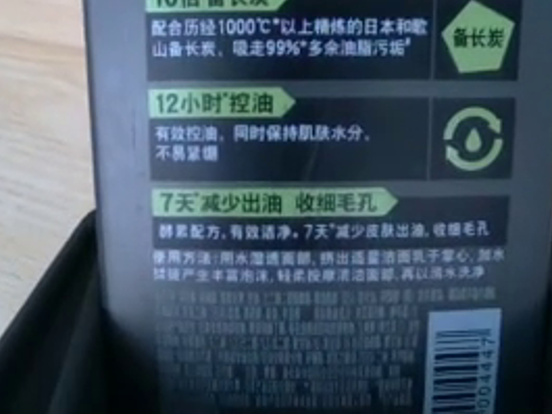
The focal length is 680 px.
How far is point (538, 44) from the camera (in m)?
0.086
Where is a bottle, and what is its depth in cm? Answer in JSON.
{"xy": [328, 11], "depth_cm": 8.4}
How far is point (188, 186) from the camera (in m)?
0.088
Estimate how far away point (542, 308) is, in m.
0.094
